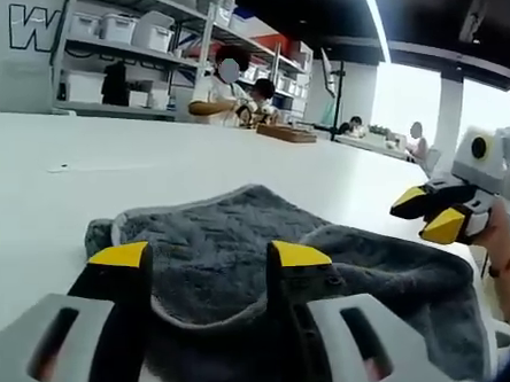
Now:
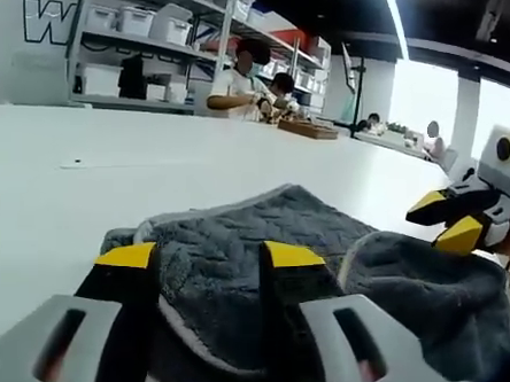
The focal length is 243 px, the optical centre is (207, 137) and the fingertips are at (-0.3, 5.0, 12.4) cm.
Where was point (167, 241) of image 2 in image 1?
[140, 230]
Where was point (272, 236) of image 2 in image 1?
[232, 228]
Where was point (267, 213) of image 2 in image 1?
[229, 210]
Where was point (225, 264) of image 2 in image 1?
[187, 248]
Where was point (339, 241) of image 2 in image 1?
[293, 233]
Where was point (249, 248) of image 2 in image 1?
[210, 237]
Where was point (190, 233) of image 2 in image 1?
[159, 224]
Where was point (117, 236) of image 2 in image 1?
[98, 225]
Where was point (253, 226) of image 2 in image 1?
[215, 220]
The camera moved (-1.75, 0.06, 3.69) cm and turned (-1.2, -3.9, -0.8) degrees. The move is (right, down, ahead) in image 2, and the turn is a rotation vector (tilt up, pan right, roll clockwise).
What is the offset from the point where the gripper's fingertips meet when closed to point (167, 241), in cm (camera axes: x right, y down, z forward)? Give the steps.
Match in image 1: (140, 230)
Lens distortion: small
With the camera's turn undone = (140, 230) rotated by (1.2, 3.9, 0.8) degrees = (157, 222)
Parallax in y = 222 - 241 = -19 px
Pixels from centre = 222 - 137 = 85 px
Depth = (focal length · move down - pixels from centre · move ahead) / parallax = (243 · 0.06 - 85 · 3.69) / (-19) = (14.58 - 313.65) / (-19) = -299.07 / (-19) = 15.7 cm
Right of the camera ≈ -2.8 cm
Down from the camera ≈ 7.3 cm
From the fingertips = (right, down, depth) - fingertips = (-2.8, 7.3, 15.7) - (-0.3, 5.0, 12.4) = (-2.5, 2.3, 3.3) cm
Would the fingertips close on that exact spot? no
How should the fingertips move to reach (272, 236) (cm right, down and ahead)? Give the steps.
Match in image 1: (232, 228)
Lens distortion: too large to triangulate
Depth ≈ 18.5 cm
Right of the camera ≈ 5.5 cm
Down from the camera ≈ 8.3 cm
From the fingertips = (right, down, depth) - fingertips = (5.5, 8.3, 18.5) - (-0.3, 5.0, 12.4) = (5.8, 3.3, 6.1) cm
Would the fingertips close on that exact spot? no
